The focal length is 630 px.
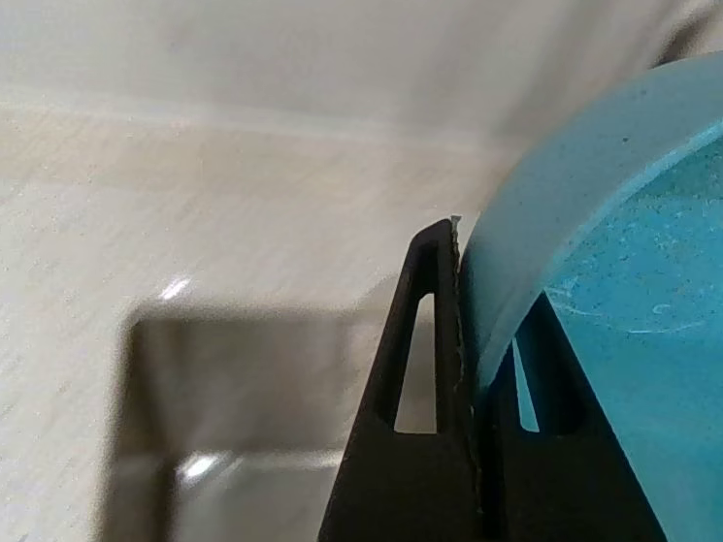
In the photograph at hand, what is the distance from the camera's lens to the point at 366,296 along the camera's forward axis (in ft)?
1.286

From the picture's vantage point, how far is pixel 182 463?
51.1 centimetres

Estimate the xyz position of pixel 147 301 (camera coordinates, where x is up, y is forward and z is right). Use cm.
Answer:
(-1.7, 35.9, -11.8)

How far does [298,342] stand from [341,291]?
0.142ft

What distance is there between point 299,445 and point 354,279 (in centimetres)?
18.8

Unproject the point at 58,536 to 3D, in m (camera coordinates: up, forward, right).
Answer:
(-0.115, 0.280, -0.131)

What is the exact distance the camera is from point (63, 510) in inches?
11.29

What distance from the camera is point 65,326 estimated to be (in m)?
0.342

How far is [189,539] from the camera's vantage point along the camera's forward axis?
48.3 centimetres

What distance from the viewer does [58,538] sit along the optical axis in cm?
28.0

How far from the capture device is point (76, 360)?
331 mm

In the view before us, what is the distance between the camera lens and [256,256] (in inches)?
15.31

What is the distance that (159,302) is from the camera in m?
0.360

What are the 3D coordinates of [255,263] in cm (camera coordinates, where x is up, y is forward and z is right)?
(0.5, 38.6, -6.3)
